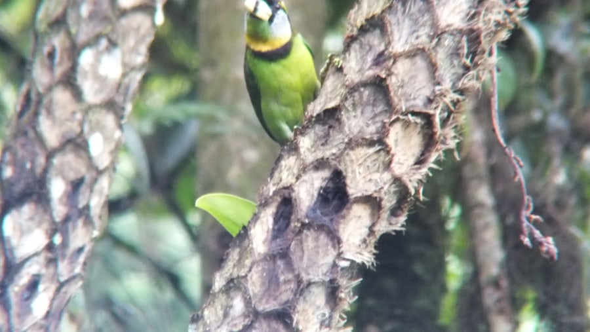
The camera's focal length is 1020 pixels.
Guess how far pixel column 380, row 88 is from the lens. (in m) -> 0.913
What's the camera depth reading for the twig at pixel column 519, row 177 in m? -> 1.039
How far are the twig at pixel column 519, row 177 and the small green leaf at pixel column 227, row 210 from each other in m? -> 0.299
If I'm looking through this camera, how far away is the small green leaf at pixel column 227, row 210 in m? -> 1.010
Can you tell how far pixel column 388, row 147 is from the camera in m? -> 0.909
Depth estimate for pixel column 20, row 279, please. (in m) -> 1.112
